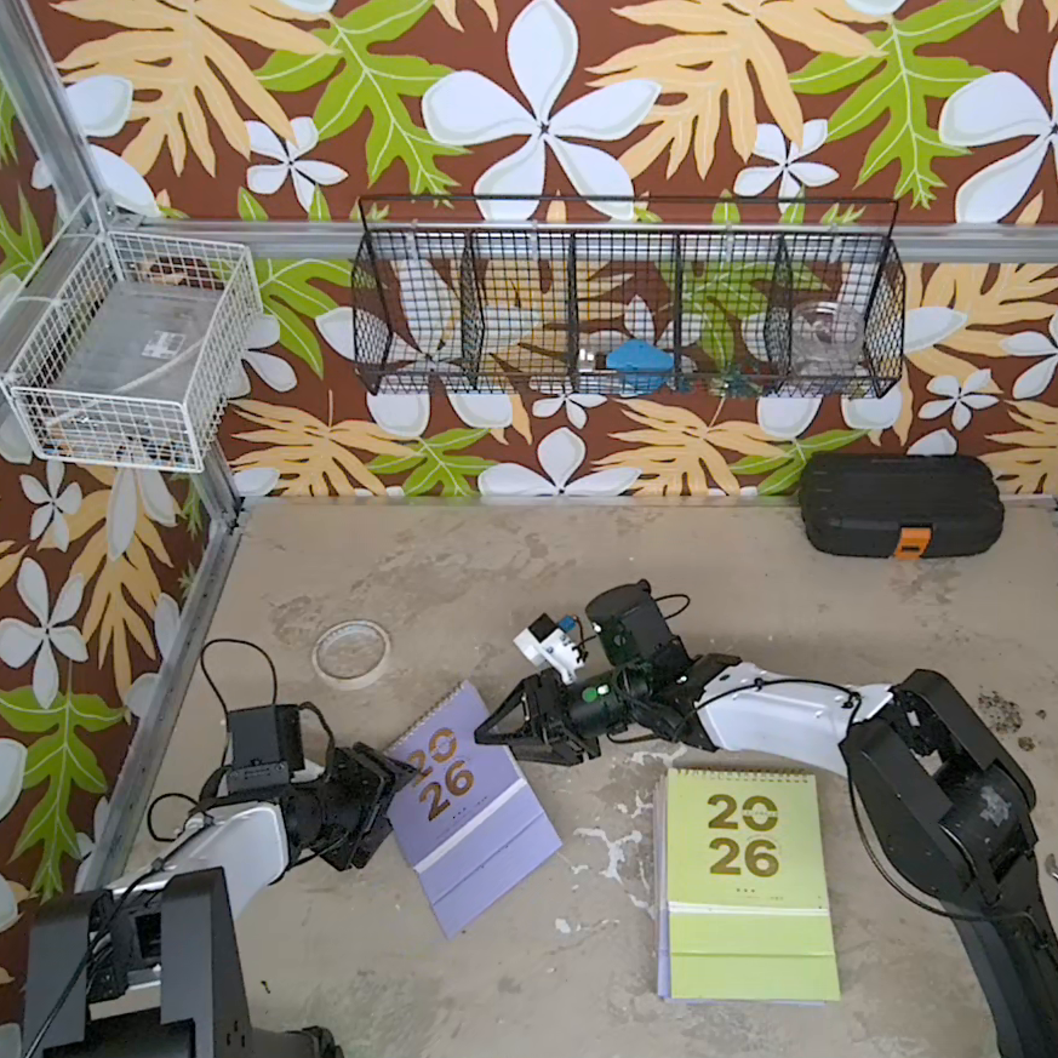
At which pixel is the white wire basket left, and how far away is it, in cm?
(125, 353), 86.7 cm
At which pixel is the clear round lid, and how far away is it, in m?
(353, 652), 1.075 m
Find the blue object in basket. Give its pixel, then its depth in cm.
(636, 364), 95.9 cm
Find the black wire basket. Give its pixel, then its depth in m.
(513, 297), 1.014 m
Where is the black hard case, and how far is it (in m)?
(879, 505), 1.169 m
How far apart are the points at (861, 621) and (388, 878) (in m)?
0.633
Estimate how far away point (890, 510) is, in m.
1.150
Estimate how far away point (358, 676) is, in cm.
104.9
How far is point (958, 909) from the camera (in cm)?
58.7
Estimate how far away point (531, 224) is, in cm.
94.1
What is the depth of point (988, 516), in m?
1.145
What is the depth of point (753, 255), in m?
0.950
